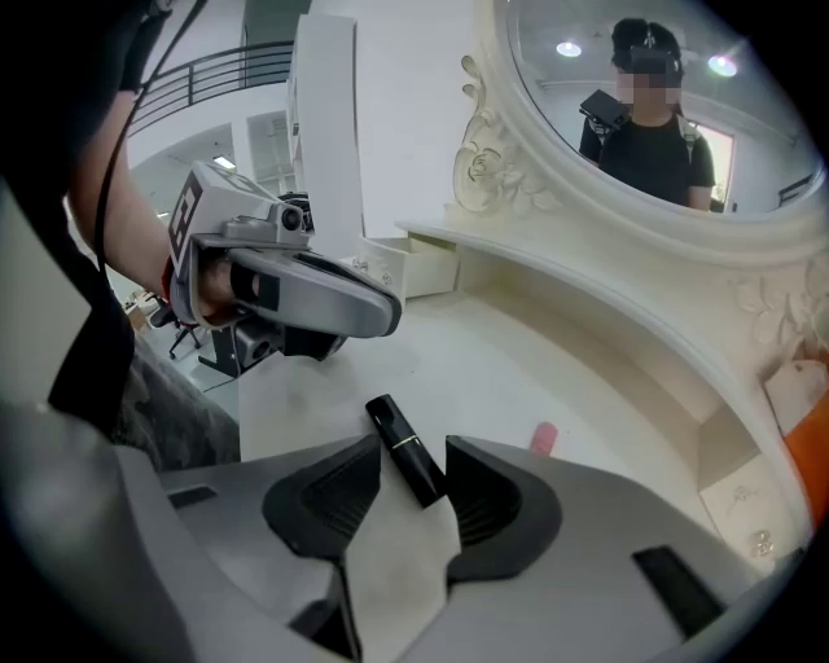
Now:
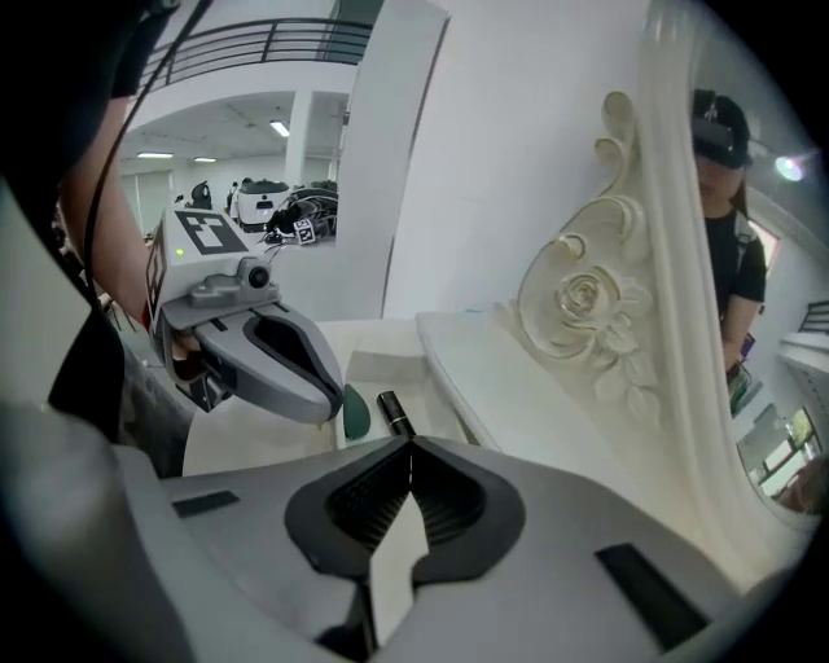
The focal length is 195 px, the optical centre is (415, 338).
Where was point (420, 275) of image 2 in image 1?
[393, 230]
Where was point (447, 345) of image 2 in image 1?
[415, 221]
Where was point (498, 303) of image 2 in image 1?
[446, 204]
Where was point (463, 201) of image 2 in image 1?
[407, 160]
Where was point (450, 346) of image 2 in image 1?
[417, 222]
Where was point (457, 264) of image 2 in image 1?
[417, 204]
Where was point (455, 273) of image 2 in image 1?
[417, 211]
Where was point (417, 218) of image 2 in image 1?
[378, 189]
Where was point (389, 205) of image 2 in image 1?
[351, 189]
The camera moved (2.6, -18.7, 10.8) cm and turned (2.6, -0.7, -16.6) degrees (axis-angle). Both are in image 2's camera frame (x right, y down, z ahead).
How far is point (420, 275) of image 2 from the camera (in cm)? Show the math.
Same point in image 1: (393, 230)
Lens distortion: too large to triangulate
Depth ≈ 60.5 cm
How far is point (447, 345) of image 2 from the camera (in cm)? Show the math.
Same point in image 1: (415, 221)
Lens distortion: too large to triangulate
Depth ≈ 21.1 cm
